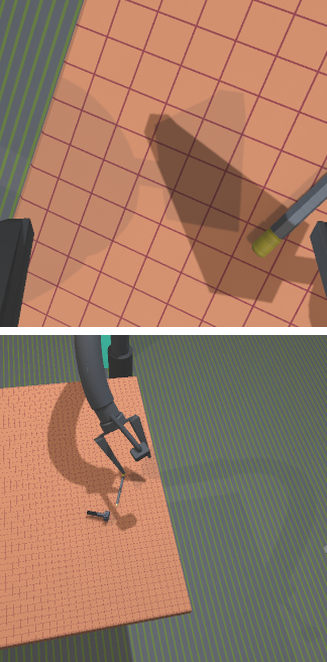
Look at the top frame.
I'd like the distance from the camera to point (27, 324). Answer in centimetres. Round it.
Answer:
About 23 cm
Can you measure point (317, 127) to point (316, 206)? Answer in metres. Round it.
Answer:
About 0.03 m
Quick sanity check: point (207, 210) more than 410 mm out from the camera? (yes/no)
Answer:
No
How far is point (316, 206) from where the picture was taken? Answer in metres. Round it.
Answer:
About 0.19 m
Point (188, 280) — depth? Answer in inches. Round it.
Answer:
About 8 in
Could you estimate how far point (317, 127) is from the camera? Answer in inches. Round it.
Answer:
About 7 in
